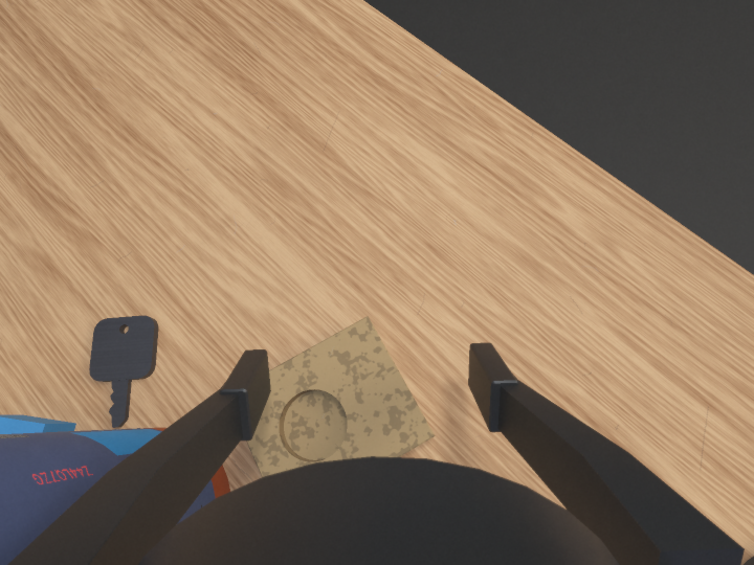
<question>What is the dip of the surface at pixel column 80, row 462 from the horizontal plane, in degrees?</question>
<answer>90 degrees.</answer>
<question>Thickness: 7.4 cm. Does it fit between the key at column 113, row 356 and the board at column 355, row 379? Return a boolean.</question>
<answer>False</answer>
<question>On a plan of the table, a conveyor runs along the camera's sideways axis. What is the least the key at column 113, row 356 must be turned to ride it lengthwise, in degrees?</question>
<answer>86 degrees.</answer>
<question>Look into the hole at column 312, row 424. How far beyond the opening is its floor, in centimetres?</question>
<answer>0.7 cm.</answer>
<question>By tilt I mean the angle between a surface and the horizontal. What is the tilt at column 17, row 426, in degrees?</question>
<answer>1 degree.</answer>
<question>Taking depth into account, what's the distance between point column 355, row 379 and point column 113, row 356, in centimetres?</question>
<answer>10.6 cm.</answer>
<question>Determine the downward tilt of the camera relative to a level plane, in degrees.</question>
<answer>73 degrees.</answer>
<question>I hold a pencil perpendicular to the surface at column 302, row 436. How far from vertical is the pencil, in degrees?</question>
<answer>0 degrees.</answer>
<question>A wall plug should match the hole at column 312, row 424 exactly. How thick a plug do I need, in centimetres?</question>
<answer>2.6 cm.</answer>
